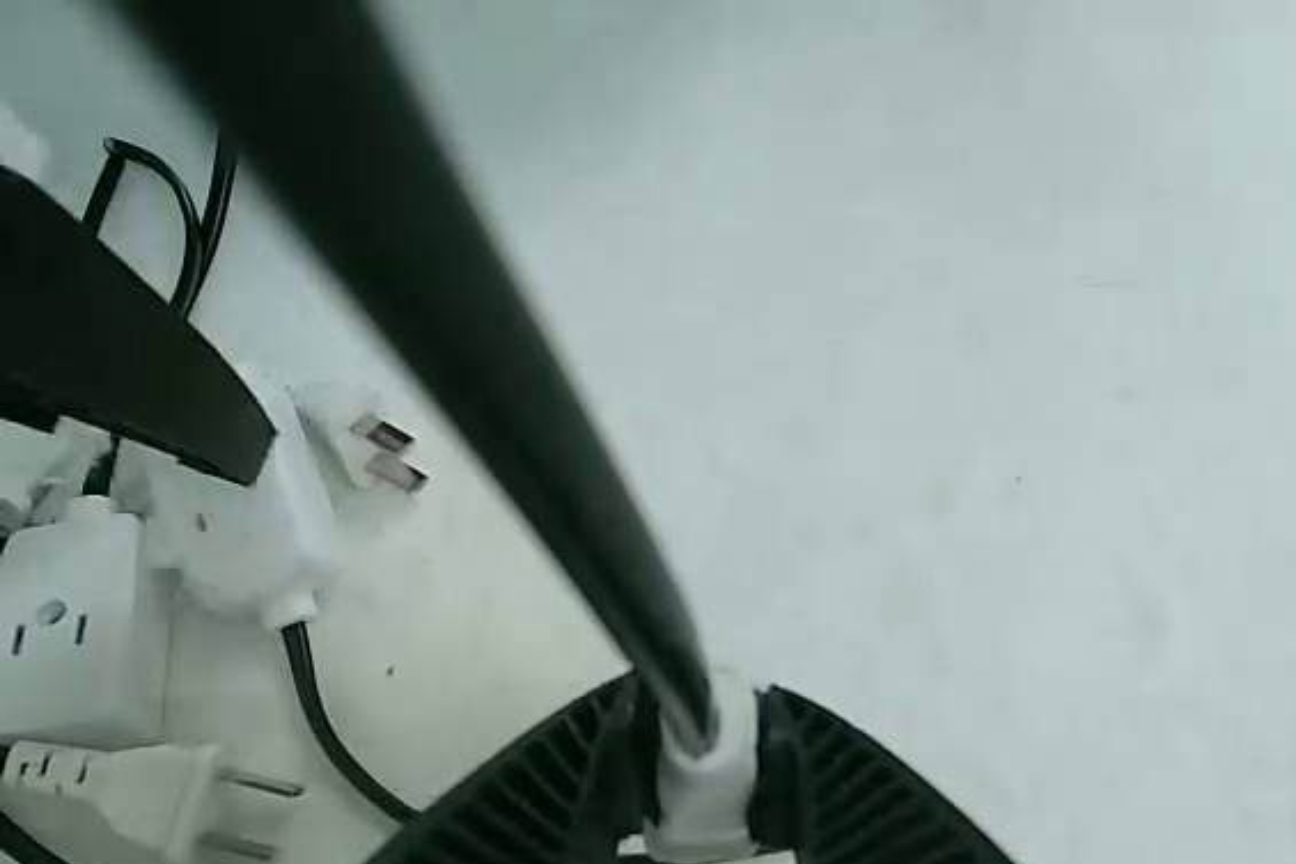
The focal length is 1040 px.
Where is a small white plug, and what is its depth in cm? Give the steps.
Pixel: (345, 422)
Edges: (335, 457), (383, 417)
Size in pixels = sqrt((383 - 335)**2 + (457 - 417)**2) = 62 px
Actual size ~ 1.5 cm
Depth = focal length * actual size / size in pixels = 1040 * 1.5 / 62 = 25.2 cm
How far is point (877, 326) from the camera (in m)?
0.27
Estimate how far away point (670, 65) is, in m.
0.32
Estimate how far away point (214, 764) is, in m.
0.21
